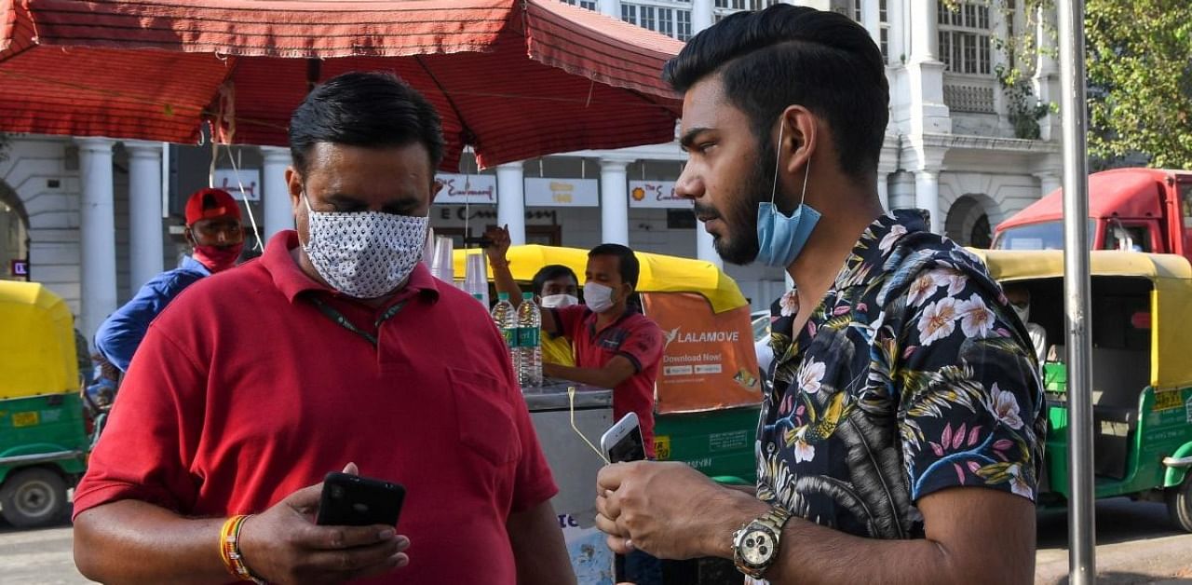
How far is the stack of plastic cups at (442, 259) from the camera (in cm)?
425.8
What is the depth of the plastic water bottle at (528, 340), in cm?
426.2
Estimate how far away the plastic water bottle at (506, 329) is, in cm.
444.9
